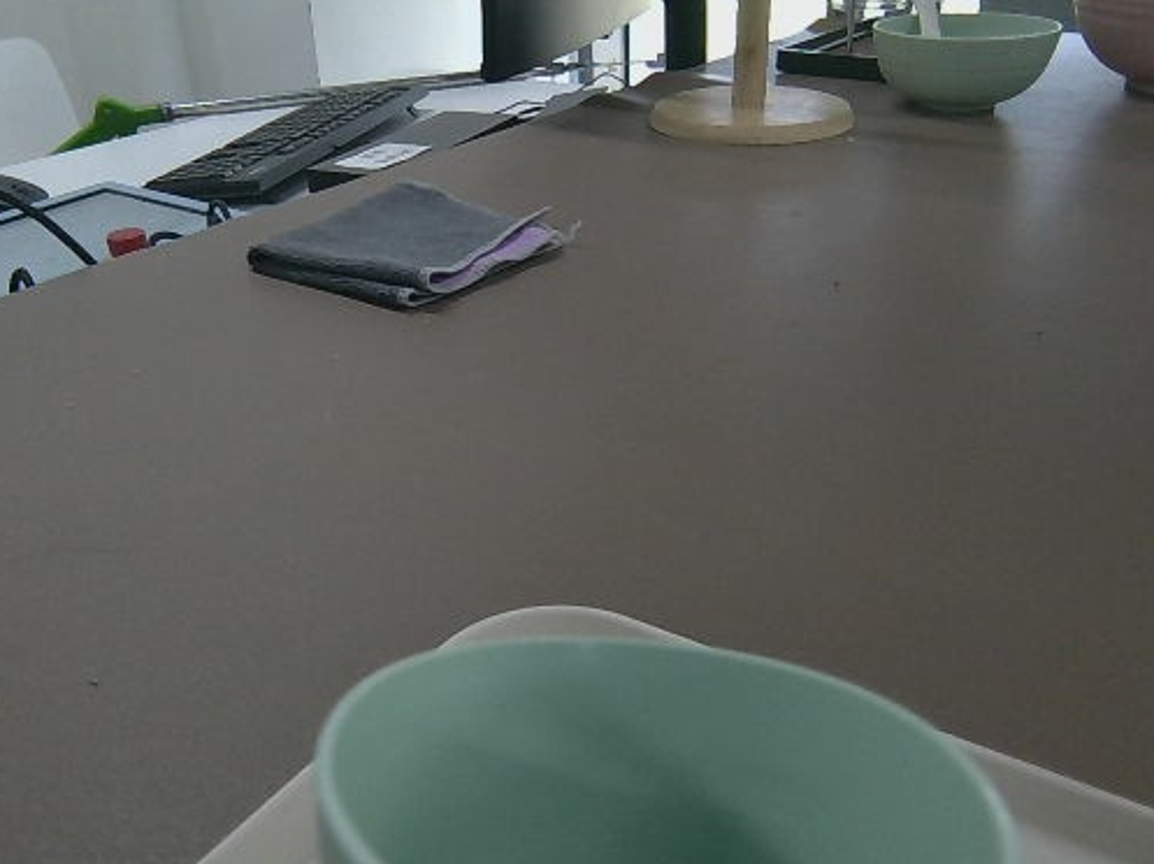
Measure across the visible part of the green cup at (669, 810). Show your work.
Real size ≈ 8.1 cm
Edge pixels: (321, 810), (1004, 810)
Apparent size = 1004 - 321 = 683 px
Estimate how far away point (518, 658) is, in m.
0.16
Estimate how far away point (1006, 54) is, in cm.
75.6
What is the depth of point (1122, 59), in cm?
81.7
